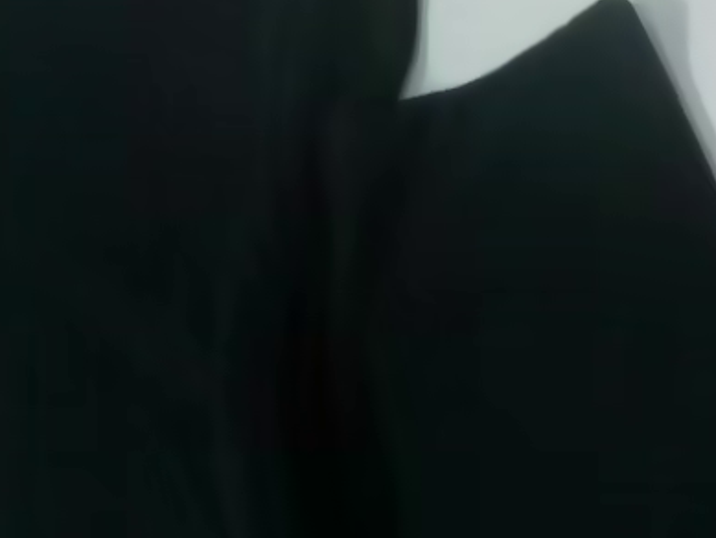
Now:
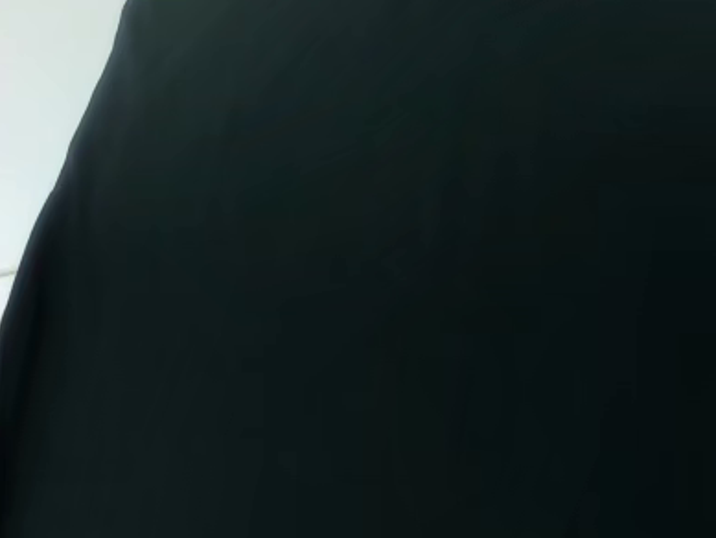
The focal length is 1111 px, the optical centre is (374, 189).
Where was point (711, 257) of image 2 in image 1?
out of view
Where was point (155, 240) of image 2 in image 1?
out of view
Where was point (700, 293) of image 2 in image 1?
[82, 24]
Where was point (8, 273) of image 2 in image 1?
out of view
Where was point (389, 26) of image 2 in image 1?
out of view
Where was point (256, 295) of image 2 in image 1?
out of view
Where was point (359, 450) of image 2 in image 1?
out of view
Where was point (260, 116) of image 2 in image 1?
out of view
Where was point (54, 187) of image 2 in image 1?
out of view
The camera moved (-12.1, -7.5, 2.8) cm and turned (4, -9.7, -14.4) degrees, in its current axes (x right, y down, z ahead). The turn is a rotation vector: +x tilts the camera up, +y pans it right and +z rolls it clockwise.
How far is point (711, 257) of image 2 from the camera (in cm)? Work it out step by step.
Match in image 1: out of view, so can't triangulate
Depth: about 35.2 cm
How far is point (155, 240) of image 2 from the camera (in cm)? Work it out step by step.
Match in image 1: out of view, so can't triangulate
Depth: about 55.2 cm
